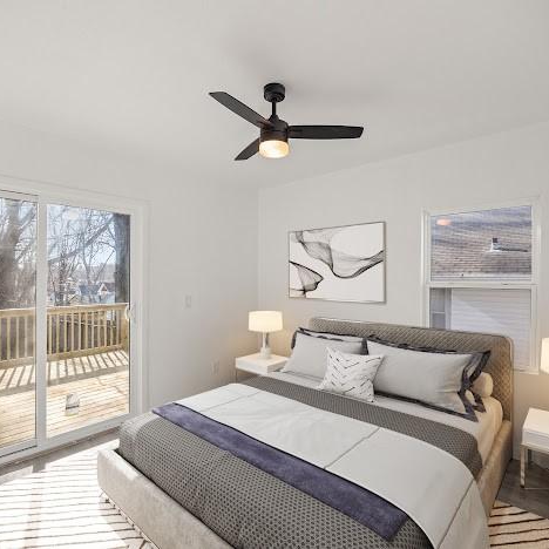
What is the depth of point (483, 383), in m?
2.664
